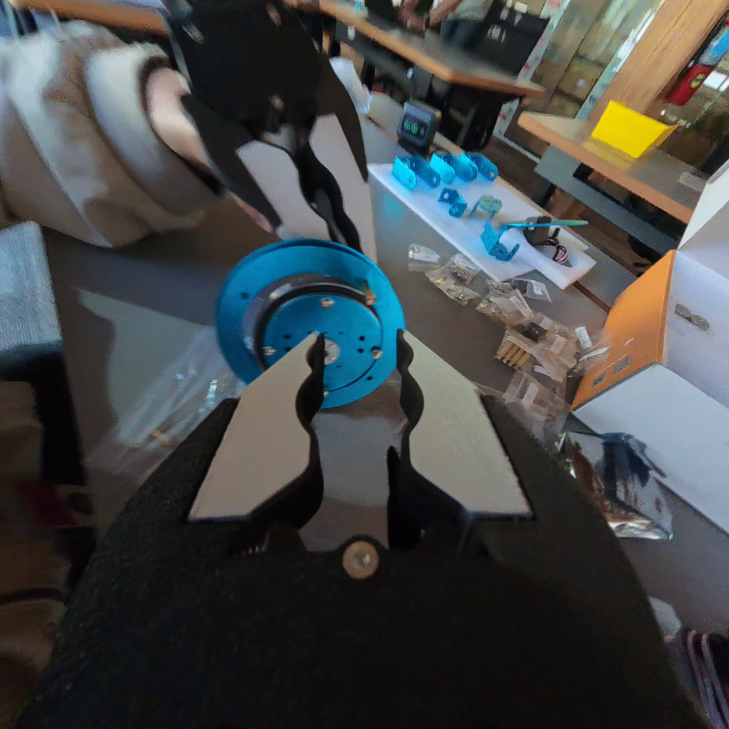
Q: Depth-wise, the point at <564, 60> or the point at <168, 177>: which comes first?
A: The point at <168, 177>.
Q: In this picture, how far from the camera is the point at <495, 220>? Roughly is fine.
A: 51 centimetres.
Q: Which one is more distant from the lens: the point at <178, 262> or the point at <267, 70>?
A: The point at <178, 262>.
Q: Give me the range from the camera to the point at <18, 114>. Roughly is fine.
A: 21 centimetres.
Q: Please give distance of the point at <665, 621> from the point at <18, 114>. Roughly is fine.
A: 56 centimetres.
